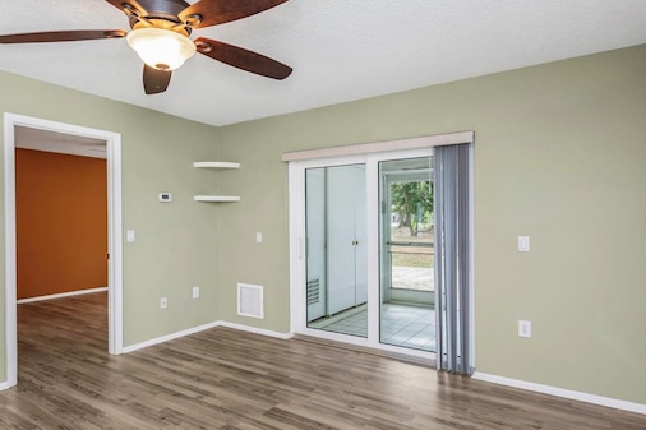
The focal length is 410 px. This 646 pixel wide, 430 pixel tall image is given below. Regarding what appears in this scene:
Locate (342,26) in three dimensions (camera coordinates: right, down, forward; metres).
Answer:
(0.12, -1.15, 2.47)

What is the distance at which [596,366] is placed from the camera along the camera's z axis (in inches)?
117

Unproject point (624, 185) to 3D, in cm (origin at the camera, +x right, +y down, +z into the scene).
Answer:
(206, -20, 286)

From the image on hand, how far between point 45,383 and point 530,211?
13.3ft

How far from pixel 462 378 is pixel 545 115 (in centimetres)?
217

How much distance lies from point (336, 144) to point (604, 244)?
7.91ft

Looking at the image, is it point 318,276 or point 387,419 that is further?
point 318,276

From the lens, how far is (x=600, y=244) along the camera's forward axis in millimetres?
2953

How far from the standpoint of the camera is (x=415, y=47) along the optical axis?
2.81 m

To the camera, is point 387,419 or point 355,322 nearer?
point 387,419

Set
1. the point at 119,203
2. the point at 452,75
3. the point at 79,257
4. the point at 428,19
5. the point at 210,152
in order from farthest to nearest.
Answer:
the point at 79,257, the point at 210,152, the point at 119,203, the point at 452,75, the point at 428,19

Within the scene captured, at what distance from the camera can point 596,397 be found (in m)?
2.98

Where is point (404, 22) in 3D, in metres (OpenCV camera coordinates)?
(0.48, -1.15, 2.43)

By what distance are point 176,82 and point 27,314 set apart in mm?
4373

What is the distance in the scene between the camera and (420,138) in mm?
3654

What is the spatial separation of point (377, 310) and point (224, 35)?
2823 millimetres

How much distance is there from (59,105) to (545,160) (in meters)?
4.02

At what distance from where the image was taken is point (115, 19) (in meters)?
2.34

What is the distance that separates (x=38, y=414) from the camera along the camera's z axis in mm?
2846

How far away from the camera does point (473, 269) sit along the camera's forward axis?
3468 mm

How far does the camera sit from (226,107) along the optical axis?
14.0ft

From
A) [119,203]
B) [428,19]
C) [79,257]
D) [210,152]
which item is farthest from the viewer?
[79,257]
